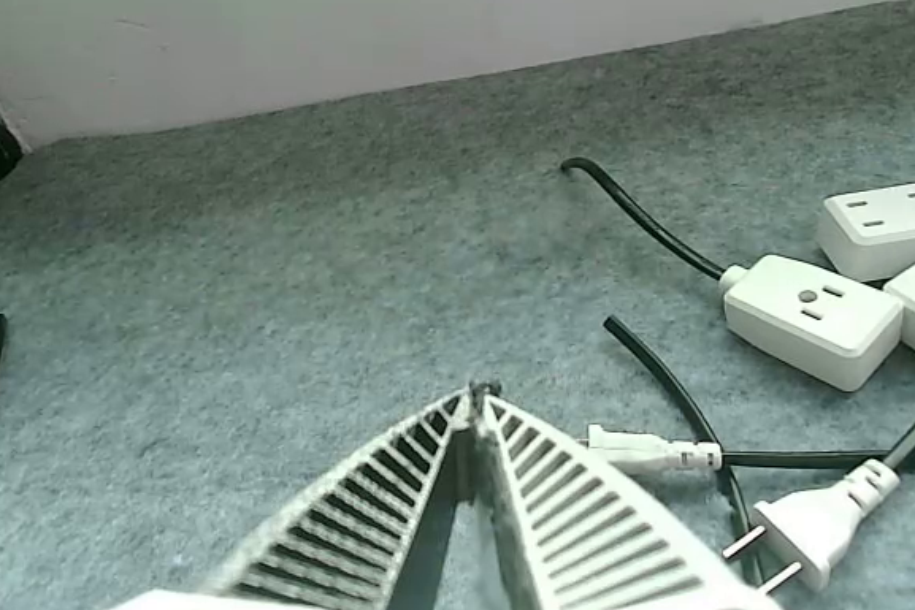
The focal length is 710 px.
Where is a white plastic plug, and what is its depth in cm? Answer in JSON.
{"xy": [822, 322], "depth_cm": 22.2}
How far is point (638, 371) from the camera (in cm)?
25.1
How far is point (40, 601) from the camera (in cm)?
24.3
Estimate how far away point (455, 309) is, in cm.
29.8
